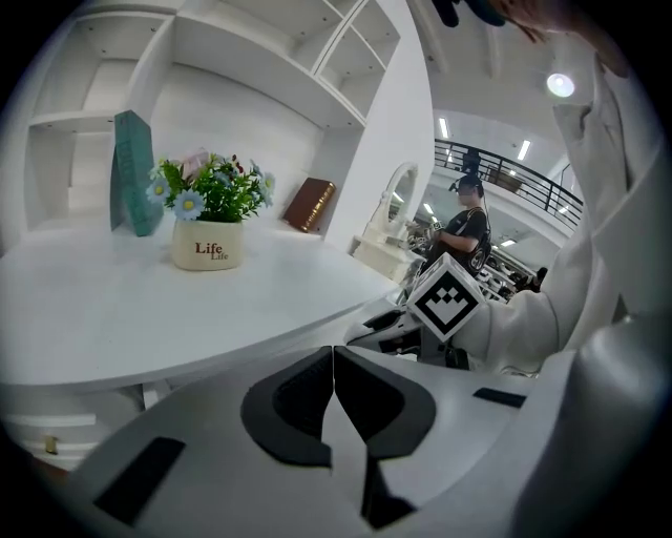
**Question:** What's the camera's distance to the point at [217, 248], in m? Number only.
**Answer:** 0.206

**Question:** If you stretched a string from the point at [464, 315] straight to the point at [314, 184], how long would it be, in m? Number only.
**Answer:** 0.657

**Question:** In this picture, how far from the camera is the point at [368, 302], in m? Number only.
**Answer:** 0.342

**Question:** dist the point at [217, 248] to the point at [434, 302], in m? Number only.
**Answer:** 0.293

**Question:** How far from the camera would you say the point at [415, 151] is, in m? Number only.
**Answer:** 1.248

